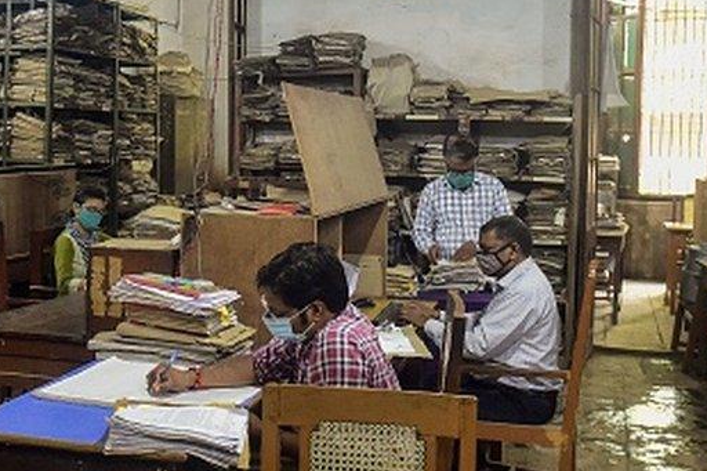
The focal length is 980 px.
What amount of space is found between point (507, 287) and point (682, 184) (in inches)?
329

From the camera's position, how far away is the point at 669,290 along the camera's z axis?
939 centimetres

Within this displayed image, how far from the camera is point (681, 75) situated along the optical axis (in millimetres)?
11928

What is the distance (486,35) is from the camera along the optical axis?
24.1ft

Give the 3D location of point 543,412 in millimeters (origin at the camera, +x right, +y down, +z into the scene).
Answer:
(795, 742, 4214)

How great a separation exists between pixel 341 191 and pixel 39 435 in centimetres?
180

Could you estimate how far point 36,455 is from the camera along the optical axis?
8.15 ft

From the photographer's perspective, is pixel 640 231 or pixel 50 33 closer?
pixel 50 33

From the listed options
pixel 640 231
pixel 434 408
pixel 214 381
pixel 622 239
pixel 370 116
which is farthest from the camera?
pixel 640 231

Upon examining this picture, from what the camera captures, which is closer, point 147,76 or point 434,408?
point 434,408

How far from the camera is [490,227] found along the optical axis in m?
4.34

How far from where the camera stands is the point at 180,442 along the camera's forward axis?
2.45 metres

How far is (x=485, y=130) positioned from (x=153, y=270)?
4.18m

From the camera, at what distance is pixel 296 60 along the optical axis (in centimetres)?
719

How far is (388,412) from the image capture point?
7.38ft

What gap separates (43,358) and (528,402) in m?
2.00

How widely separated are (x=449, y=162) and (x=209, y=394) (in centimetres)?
369

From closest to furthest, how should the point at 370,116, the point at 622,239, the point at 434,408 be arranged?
the point at 434,408 < the point at 370,116 < the point at 622,239

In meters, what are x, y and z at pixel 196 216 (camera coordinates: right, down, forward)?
(-0.58, -0.07, 3.59)

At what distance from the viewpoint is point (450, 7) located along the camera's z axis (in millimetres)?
7395

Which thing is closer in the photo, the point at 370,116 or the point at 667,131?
the point at 370,116

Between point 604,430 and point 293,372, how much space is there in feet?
10.8

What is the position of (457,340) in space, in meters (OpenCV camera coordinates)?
(0.35, 0.35, 3.31)
